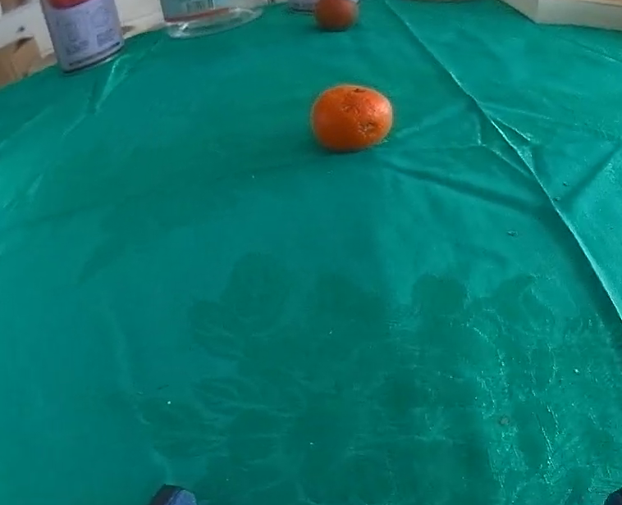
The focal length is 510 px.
[request] Measure how far the orange @ [351, 117] and point [98, 67] are from each other. Round it.
[reply] About 29 cm.
[request] Camera-to-green tablecloth @ [403, 384] range? Round it.
[reply] About 13 cm.
[request] How much extra depth does the orange @ [351, 117] have over point [156, 413]? Round it.
[reply] About 7 cm.
[request] In this picture, how far from the camera is point [330, 225]? Round it.
[reply] About 18 cm.
